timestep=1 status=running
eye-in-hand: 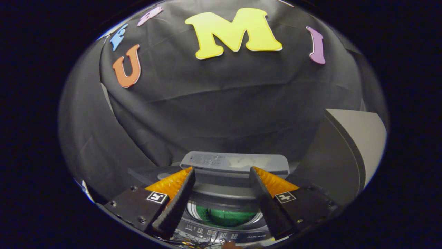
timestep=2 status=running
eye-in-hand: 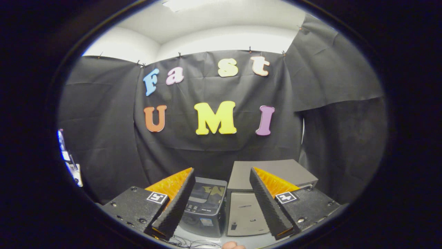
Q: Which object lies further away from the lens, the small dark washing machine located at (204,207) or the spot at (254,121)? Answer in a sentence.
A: It would be the spot at (254,121).
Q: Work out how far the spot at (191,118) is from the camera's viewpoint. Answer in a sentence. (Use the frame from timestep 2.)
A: The depth is 97.2 centimetres.
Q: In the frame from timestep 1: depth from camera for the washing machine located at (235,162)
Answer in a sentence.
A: I'd estimate 29.5 centimetres.
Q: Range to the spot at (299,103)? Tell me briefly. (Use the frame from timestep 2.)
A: About 74.0 centimetres from the camera.
